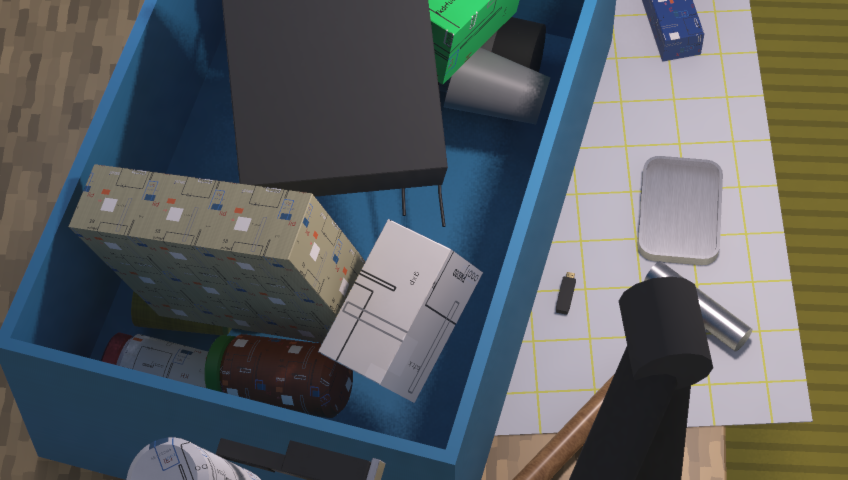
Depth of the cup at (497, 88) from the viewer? 2.02 m.
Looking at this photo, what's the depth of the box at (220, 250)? 1.75 m.
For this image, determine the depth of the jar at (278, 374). 1.83 m.
